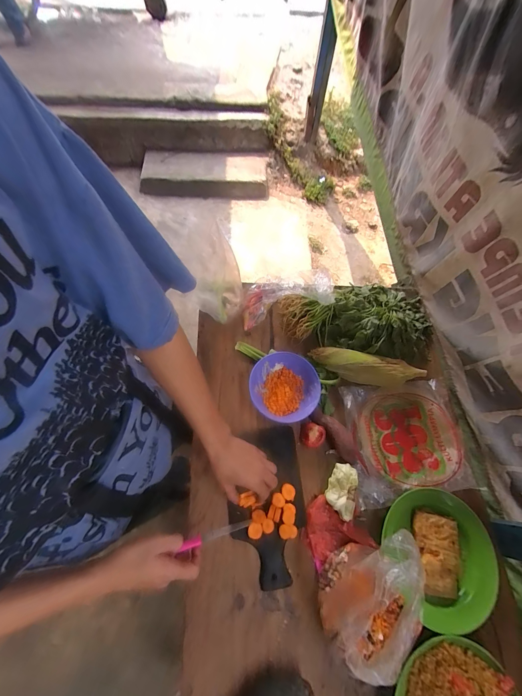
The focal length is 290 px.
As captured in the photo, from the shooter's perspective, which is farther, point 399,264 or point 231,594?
point 399,264

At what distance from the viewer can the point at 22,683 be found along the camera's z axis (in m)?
1.122

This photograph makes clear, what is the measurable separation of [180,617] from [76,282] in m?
1.481

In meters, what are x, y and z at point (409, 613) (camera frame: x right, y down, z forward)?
(0.221, 0.393, 0.431)

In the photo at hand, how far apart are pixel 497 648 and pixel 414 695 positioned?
19.3cm

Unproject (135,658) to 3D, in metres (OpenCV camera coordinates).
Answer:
(-0.487, 1.207, 1.130)

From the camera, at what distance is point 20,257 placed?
0.187m

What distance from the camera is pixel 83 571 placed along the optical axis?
1.180 ft

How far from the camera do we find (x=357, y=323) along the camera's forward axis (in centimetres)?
68.2

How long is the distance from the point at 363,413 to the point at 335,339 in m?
0.184

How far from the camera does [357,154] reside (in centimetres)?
225.3

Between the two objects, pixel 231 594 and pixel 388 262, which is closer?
pixel 231 594

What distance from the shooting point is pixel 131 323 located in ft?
1.048

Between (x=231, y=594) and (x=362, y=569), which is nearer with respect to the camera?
(x=362, y=569)

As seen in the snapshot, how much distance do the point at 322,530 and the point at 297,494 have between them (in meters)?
0.077

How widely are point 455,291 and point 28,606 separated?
113.4 cm

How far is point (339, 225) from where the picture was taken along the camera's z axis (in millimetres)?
2308

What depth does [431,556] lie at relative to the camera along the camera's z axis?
0.542 m

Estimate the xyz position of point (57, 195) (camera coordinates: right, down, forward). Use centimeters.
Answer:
(-14.6, -11.0, 20.9)

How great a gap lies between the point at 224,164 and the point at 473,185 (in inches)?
76.68

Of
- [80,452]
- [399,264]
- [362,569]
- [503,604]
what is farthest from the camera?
[399,264]

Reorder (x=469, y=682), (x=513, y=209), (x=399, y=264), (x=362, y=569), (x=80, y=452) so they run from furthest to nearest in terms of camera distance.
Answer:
(x=399, y=264), (x=513, y=209), (x=469, y=682), (x=362, y=569), (x=80, y=452)

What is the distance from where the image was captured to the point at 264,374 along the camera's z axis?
0.648 meters
